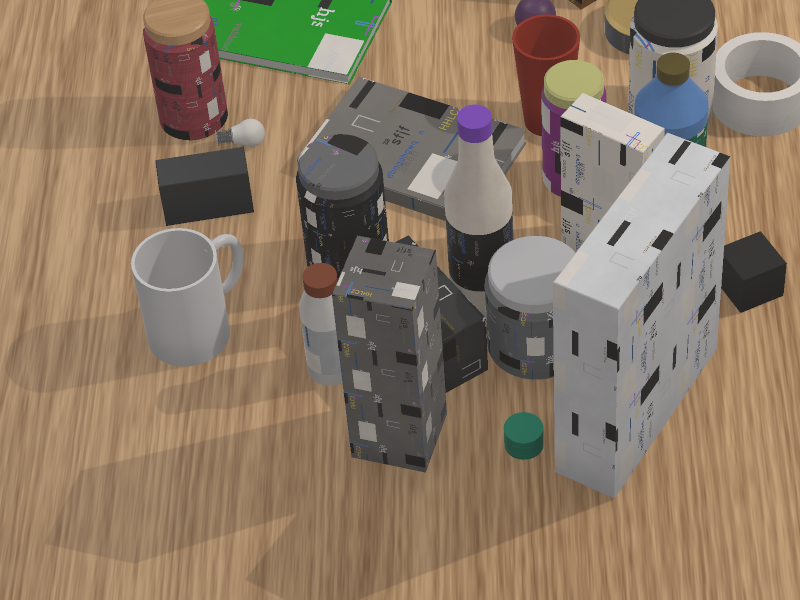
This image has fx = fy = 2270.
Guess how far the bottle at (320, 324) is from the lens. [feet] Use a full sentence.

The distance between the camera and the bottle at (320, 324) comes out to 6.5 ft.

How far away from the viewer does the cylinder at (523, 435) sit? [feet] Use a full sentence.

In this image, the depth of the cylinder at (523, 435) is roughly 6.5 ft.

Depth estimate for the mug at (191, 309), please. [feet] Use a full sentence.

From the viewpoint of this photo, the mug at (191, 309) is 6.6 ft away.

